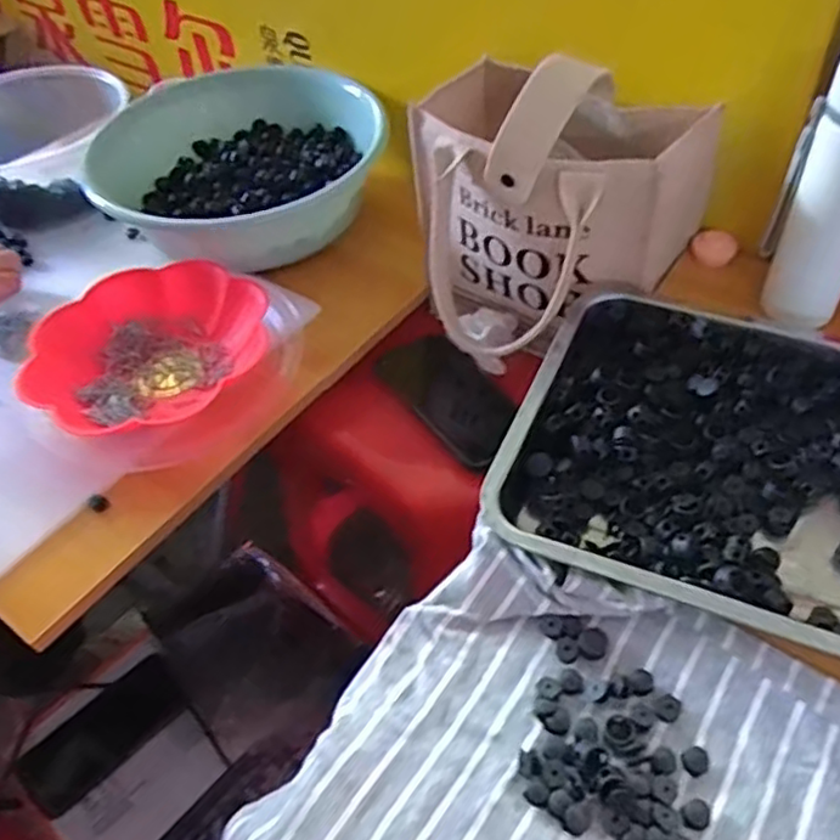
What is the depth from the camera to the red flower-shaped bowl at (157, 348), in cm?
65.3
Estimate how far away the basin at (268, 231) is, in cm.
78.7
